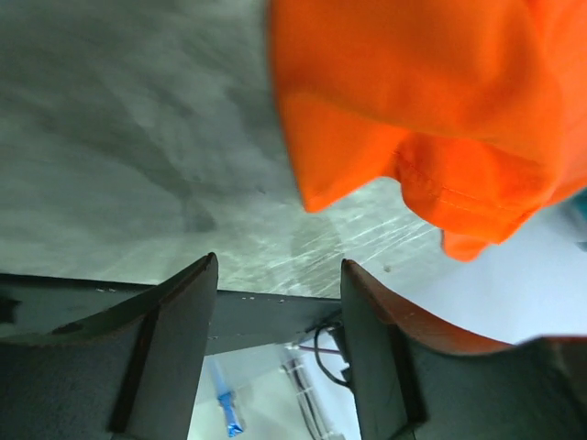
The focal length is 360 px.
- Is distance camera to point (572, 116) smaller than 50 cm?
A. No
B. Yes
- B
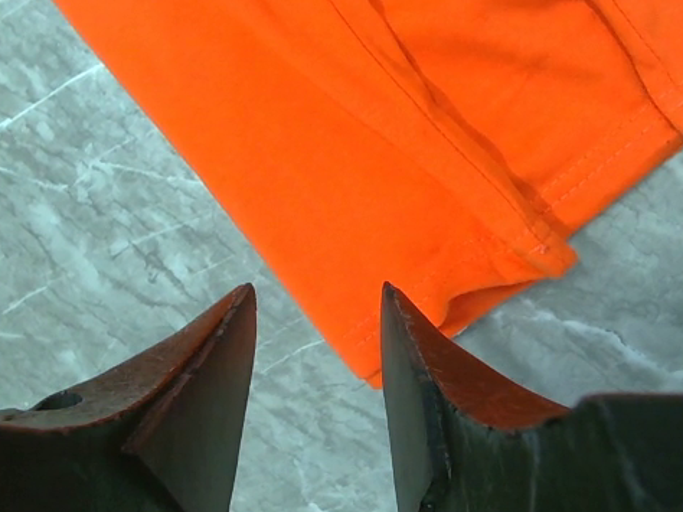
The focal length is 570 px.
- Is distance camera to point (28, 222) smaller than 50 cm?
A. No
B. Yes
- B
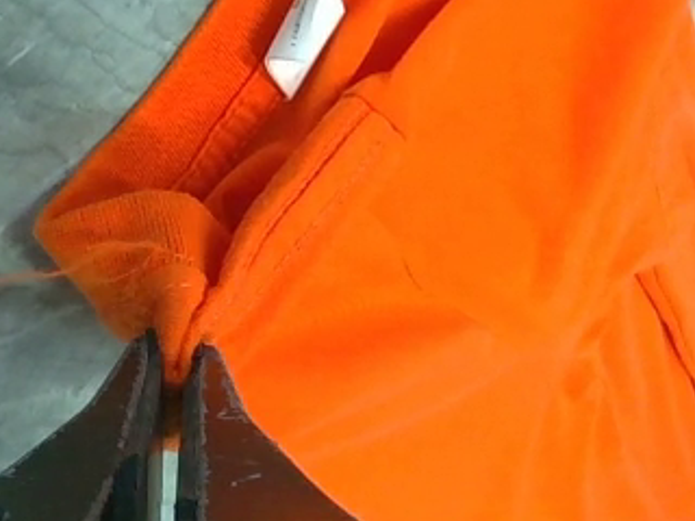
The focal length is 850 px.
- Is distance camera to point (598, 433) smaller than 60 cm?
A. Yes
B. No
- A
